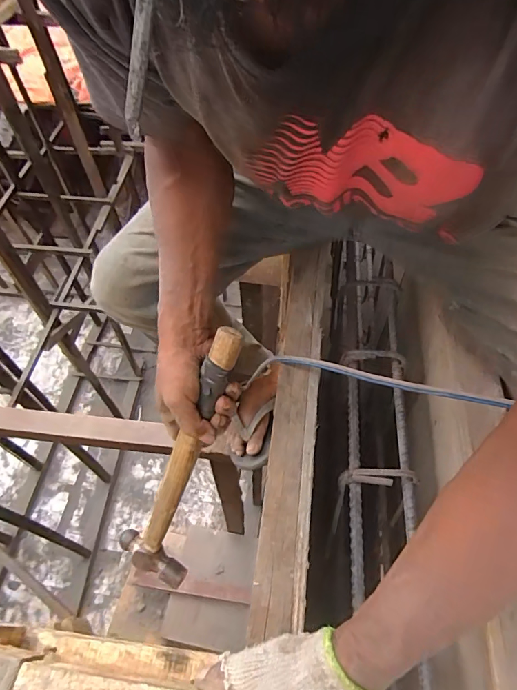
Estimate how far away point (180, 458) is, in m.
0.45
